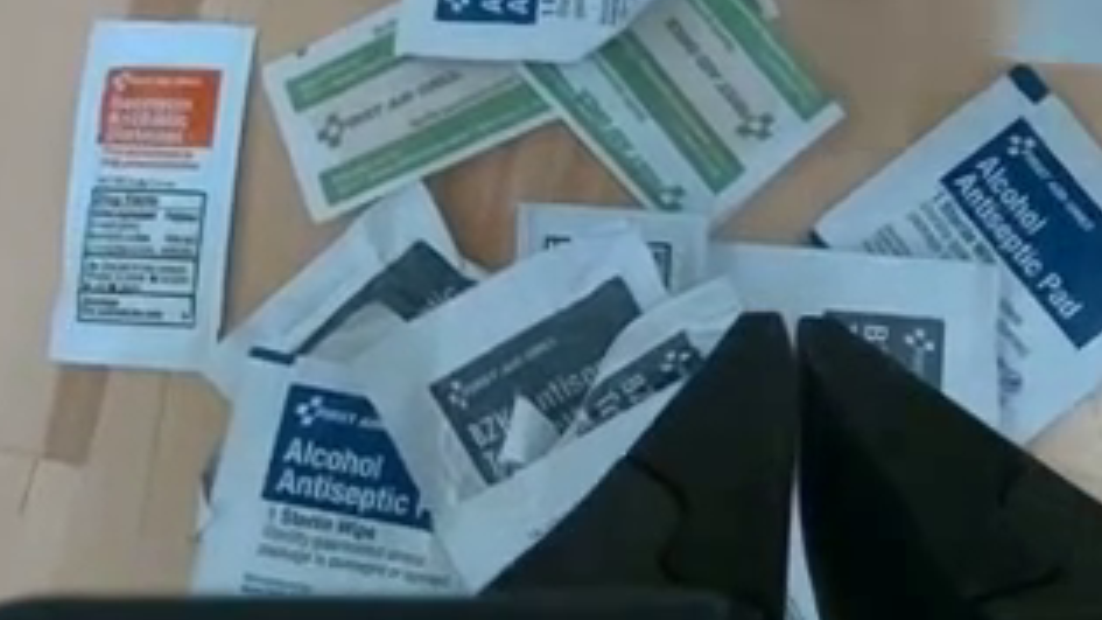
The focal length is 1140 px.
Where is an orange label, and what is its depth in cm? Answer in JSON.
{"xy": [159, 103], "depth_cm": 20.8}
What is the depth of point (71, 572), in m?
0.194
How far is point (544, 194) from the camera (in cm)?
20.0
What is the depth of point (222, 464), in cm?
18.0
